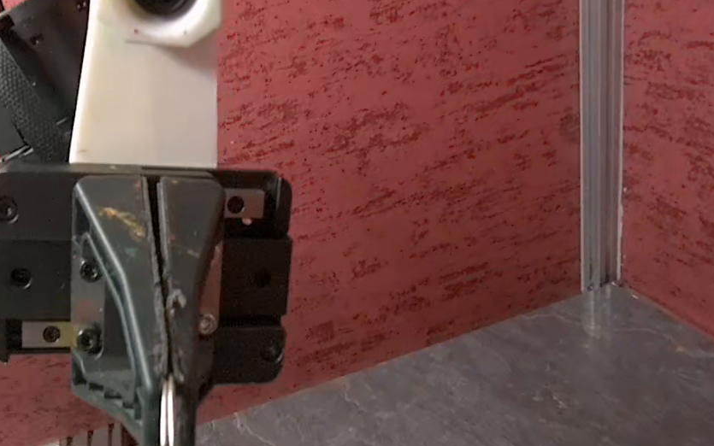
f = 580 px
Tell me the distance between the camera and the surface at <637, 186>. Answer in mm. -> About 879 mm from the camera.
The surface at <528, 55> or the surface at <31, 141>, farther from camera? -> The surface at <528, 55>, it's more distant.
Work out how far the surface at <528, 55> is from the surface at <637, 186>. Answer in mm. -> It comes to 221 mm.
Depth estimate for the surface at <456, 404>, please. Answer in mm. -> Close to 748 mm.
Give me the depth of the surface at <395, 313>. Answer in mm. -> Estimated at 874 mm.
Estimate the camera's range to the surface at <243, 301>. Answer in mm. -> The surface at <243, 301> sits about 200 mm away.
